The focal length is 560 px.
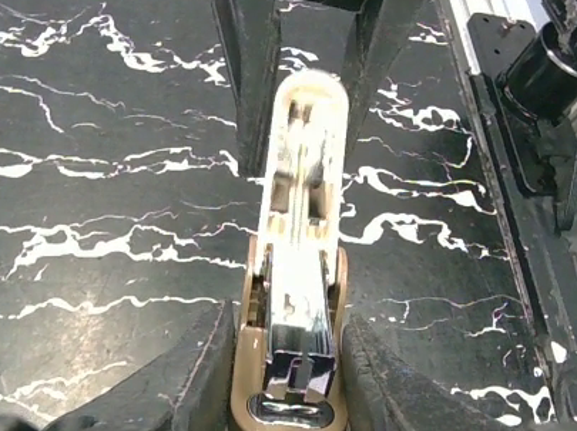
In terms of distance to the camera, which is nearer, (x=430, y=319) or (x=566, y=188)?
(x=430, y=319)

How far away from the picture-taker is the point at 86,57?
40.0 centimetres

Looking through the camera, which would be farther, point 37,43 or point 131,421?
point 37,43

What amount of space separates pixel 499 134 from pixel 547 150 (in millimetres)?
41

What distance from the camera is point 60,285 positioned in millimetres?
314

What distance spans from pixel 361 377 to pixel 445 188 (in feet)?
1.125

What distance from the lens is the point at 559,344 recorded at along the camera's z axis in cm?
38.0

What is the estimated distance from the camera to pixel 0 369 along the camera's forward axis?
0.283 metres

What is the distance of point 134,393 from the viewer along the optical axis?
3.32 inches

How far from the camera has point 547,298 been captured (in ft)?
1.305

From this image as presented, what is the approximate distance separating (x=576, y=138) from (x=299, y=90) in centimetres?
39.5

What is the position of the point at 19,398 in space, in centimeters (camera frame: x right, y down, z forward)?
(-13.7, 9.4, 27.8)

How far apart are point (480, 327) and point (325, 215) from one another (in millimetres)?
254

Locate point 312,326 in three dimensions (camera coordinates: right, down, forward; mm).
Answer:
(6, 26, 130)

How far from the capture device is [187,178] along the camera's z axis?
370 millimetres

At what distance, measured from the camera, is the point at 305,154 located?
0.162m

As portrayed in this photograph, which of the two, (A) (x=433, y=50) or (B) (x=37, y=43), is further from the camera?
(A) (x=433, y=50)
